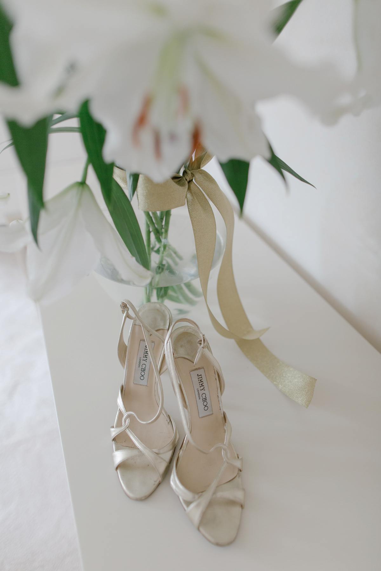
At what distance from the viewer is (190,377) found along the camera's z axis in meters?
0.61

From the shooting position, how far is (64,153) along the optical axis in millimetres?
1668

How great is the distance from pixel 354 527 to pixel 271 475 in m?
0.11

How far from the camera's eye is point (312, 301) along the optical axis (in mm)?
799

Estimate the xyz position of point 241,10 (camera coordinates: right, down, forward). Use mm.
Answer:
(28, -149, 215)

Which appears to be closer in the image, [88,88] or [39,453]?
[88,88]

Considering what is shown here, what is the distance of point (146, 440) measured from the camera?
0.57 metres

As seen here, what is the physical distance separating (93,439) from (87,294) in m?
0.32

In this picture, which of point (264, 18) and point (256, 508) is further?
point (256, 508)

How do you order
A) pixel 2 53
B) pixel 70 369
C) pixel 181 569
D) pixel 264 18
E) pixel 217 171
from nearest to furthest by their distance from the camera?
pixel 264 18 → pixel 2 53 → pixel 181 569 → pixel 70 369 → pixel 217 171

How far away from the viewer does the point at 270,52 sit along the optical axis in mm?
225

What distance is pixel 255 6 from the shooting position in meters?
0.22

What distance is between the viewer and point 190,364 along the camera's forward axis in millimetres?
617

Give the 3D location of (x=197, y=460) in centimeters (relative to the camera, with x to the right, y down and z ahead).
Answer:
(1, 24, 54)

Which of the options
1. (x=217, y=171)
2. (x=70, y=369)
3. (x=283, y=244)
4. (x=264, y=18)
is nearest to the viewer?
(x=264, y=18)

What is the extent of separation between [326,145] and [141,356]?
0.49 m

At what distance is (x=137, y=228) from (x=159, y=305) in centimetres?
20

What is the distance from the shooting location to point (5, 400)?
1184mm

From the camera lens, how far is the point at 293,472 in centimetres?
53

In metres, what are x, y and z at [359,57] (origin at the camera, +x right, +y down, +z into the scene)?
(0.13, -0.17, 0.30)

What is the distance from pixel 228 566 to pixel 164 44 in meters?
0.50

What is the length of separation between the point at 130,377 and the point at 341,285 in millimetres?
439

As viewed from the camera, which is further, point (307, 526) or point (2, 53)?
point (307, 526)
